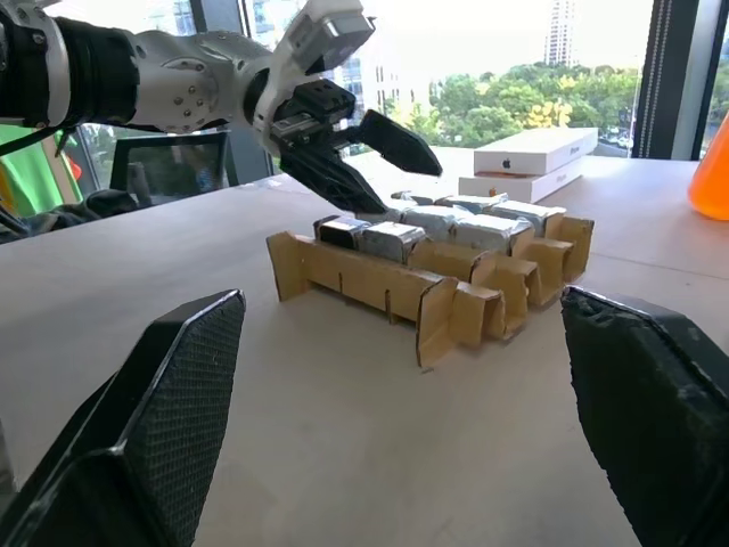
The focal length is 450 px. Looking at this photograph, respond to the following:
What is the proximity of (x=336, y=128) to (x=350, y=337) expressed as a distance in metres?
0.144

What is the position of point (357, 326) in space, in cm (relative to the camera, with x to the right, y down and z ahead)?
(-0.2, 3.5, 28.9)

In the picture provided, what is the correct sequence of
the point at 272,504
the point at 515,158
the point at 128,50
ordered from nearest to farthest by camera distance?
the point at 272,504, the point at 128,50, the point at 515,158

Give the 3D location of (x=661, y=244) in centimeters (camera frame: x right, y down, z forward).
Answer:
(24.0, -2.1, 35.7)

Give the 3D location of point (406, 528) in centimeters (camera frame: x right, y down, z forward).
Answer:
(1.6, 8.9, 15.5)

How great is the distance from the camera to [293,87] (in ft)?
0.932

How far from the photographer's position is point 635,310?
7.6cm

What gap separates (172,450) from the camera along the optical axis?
0.065 metres

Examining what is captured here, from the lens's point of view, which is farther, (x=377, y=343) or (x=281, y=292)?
(x=281, y=292)

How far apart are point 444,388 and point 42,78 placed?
269 mm

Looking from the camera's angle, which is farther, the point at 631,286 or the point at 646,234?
the point at 646,234

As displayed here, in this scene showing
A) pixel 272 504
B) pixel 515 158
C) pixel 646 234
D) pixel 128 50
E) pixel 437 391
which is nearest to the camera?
pixel 272 504

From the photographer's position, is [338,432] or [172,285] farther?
[172,285]

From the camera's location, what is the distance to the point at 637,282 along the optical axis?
0.991 feet

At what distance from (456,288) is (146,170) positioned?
114.5cm

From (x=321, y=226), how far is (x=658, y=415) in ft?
0.923

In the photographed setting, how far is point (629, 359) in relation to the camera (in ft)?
0.238

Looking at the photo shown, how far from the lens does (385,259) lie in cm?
30.0

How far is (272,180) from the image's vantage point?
766mm

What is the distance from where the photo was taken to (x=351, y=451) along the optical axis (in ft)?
0.625

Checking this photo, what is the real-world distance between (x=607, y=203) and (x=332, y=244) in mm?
321

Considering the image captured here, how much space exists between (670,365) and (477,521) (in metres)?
0.113

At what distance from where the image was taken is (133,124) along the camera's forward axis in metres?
0.292
